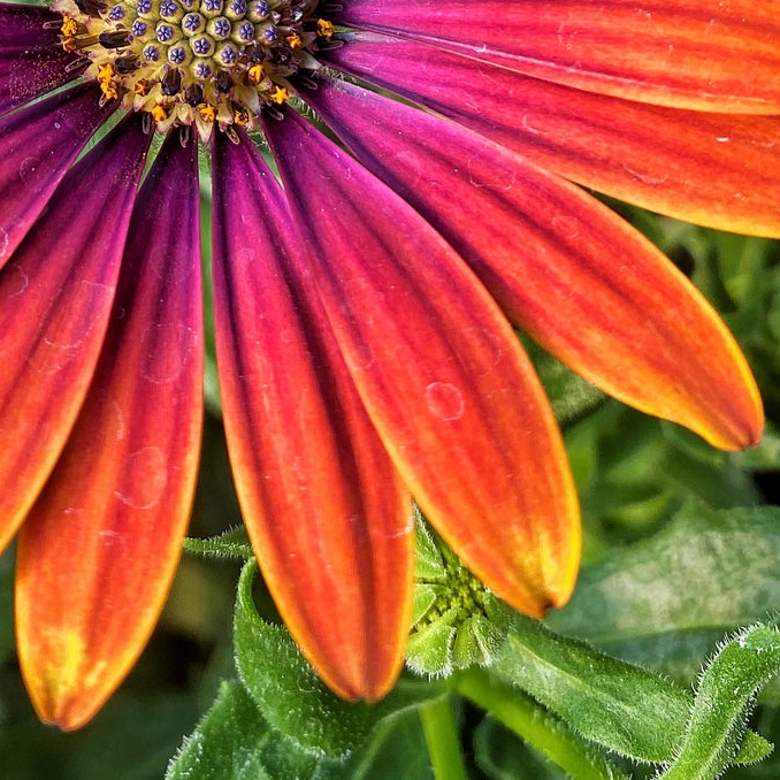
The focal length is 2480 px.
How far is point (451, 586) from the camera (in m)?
0.120
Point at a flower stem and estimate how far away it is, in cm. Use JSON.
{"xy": [566, 758], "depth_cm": 12.3}
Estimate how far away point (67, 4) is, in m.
0.143
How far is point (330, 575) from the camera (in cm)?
10.8
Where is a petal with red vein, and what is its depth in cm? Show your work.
Location: (119, 472)
Edges: (65, 726), (193, 158)
Span in pixels = sqrt((193 - 65)^2 + (726 - 158)^2) = 582 px
Physical span: about 2.6 cm
Distance from the camera = focal length * physical span / span in pixels = 2480 * 2.6 / 582 = 11.1 cm
